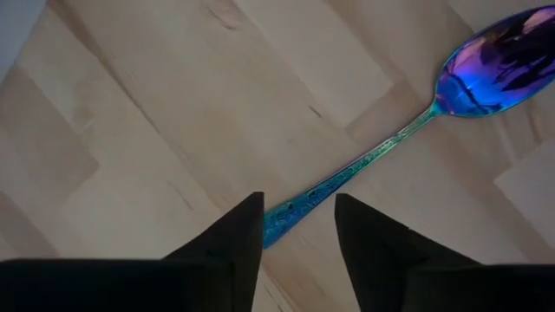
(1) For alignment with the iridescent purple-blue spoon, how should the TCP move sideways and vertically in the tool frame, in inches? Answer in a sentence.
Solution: Depth aside, aligning with the iridescent purple-blue spoon needs a move of 3.9 inches to the right and 2.0 inches up.
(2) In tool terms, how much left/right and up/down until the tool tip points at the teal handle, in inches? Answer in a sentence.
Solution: The end effector points straight at the teal handle after shifting 0.3 inches to the left and 1.5 inches down.
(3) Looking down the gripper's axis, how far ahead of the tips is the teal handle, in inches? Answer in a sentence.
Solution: In the pointing direction, the distance still to close between the jaws and the teal handle is 2.2 inches.
